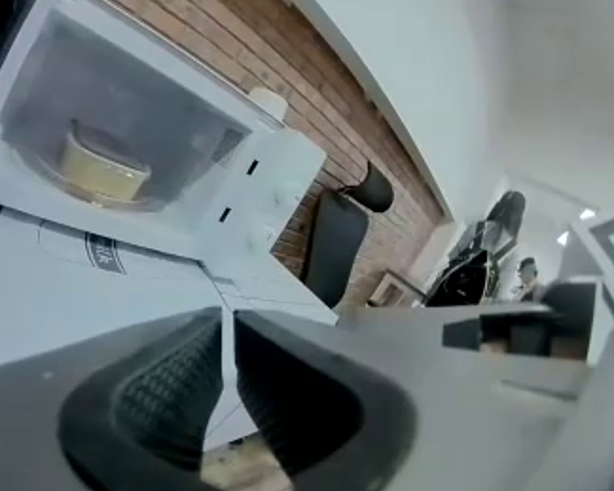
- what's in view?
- A white microwave with a yellowish item inside, black gripper fingers, a black chair, a brick-patterned surface, white walls and a person in the background.
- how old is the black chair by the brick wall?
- can't tell from the photo
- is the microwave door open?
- yes, it's open
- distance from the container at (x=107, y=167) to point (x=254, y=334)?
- approx. 29 centimetres
